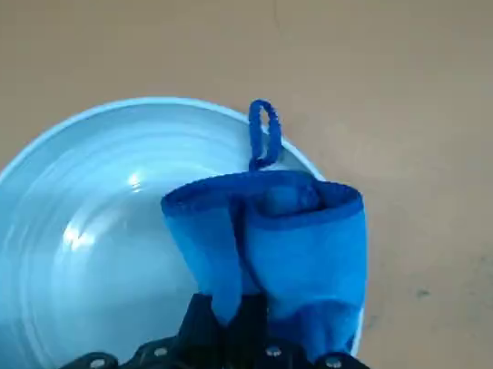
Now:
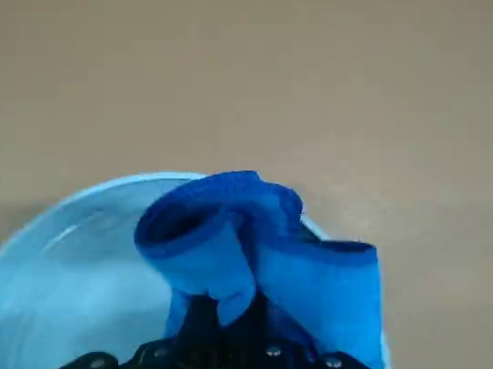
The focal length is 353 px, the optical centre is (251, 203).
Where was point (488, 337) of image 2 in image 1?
[457, 223]
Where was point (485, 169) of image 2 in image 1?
[443, 61]
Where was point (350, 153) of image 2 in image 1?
[306, 63]
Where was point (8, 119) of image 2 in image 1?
out of view
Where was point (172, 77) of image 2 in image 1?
[124, 13]
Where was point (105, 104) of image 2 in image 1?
[66, 49]
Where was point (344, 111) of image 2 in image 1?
[296, 23]
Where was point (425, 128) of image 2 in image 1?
[378, 27]
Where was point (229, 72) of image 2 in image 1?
[178, 0]
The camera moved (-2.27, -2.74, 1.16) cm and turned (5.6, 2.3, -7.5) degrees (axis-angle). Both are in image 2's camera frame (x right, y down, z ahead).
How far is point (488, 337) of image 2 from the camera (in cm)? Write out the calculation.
Same point in image 1: (457, 223)
Lens distortion: small
Corrected for the turn = (457, 223) rotated by (-5.6, -2.3, 7.5) degrees = (435, 283)
Shift in y = 283 - 337 = -54 px
Pixels from centre = 283 - 203 = 80 px
Depth = (focal length · move down - pixels from centre · move ahead) / shift = (353 · (-2.74) - 80 · 1.16) / (-54) = (-967.22 - 92.8) / (-54) = -1060.02 / (-54) = 19.6 cm
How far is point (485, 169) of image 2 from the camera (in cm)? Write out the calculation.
Same point in image 1: (443, 61)
Lens distortion: small
Corrected for the turn = (443, 61) rotated by (-5.6, -2.3, 7.5) degrees = (433, 126)
Shift in x = 433 - 485 = -52 px
Pixels from centre = 433 - 251 = 182 px
Depth = (focal length · move right - pixels from centre · move ahead) / shift = (353 · (-2.27) - 182 · 1.16) / (-52) = (-801.31 - 211.12) / (-52) = -1012.43 / (-52) = 19.5 cm
